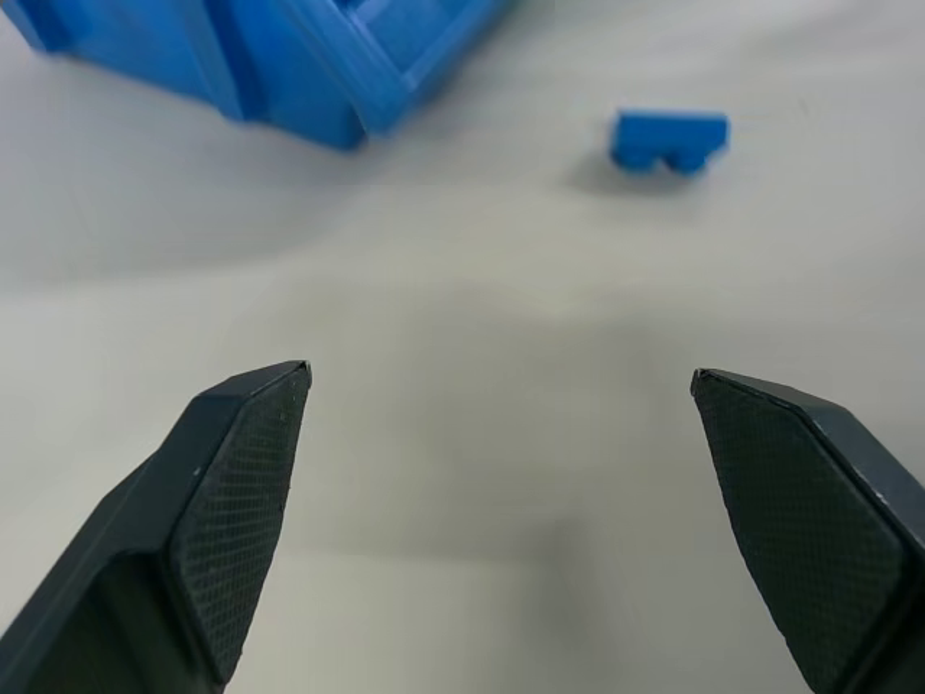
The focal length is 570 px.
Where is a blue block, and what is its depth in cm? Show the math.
Pixel: (669, 140)
Opposite edges: (612, 140), (726, 145)
Apparent size = sqrt((726 - 612)^2 + (145 - 140)^2) = 114 px
Real size ≈ 3.2 cm
Depth = focal length * real size / apparent size = 570 * 3.2 / 114 = 16.0 cm
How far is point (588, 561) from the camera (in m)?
0.11
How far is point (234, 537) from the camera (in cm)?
6.8
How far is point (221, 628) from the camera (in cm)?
6.5
